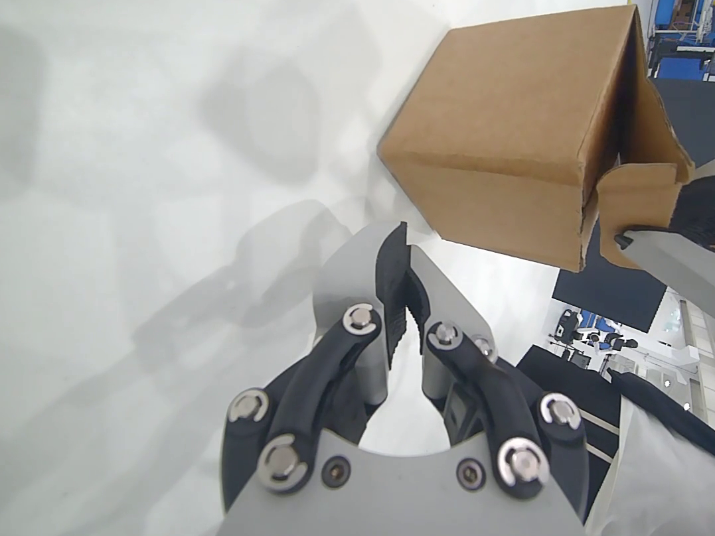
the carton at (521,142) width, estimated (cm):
10.4
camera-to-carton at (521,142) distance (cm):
10.6
